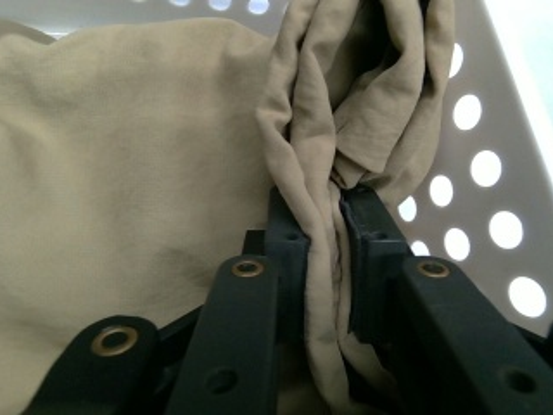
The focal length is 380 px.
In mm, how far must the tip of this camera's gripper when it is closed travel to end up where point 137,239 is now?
57

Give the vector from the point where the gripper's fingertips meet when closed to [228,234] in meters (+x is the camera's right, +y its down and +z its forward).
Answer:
(-0.029, 0.001, 0.003)

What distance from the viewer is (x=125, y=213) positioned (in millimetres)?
118

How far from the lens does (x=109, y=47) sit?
0.130 metres

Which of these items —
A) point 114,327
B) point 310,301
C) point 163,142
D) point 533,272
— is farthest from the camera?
point 533,272

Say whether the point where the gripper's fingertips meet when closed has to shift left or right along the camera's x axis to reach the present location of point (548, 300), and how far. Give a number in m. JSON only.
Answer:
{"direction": "right", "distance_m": 0.114}

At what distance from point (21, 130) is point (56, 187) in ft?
0.074

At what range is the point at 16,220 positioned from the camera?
110mm

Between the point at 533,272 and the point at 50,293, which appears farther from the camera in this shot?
the point at 533,272

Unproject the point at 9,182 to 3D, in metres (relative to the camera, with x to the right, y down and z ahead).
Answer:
(-0.079, -0.007, 0.114)

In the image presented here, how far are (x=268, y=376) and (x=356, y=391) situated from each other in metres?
0.047

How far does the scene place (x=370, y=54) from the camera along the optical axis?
0.308 feet

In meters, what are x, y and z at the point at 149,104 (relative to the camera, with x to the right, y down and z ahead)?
(-0.042, -0.035, 0.128)

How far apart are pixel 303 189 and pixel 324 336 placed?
0.034 metres

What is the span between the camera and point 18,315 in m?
0.102

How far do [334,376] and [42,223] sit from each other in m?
0.092

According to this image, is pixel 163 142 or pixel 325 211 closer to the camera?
pixel 325 211

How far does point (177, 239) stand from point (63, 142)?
0.051 m

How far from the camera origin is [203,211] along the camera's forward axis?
0.119 meters

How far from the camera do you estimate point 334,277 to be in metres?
0.089

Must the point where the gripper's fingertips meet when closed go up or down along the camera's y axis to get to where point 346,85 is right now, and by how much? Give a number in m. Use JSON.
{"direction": "up", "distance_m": 0.039}

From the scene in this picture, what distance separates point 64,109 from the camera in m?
0.126

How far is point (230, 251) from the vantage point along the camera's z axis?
11.5 cm

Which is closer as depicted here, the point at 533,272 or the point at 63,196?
the point at 63,196

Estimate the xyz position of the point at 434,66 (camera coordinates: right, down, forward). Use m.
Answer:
(0.037, -0.033, 0.085)

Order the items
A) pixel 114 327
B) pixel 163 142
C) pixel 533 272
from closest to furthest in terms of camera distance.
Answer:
1. pixel 114 327
2. pixel 163 142
3. pixel 533 272

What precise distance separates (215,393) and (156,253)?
72mm
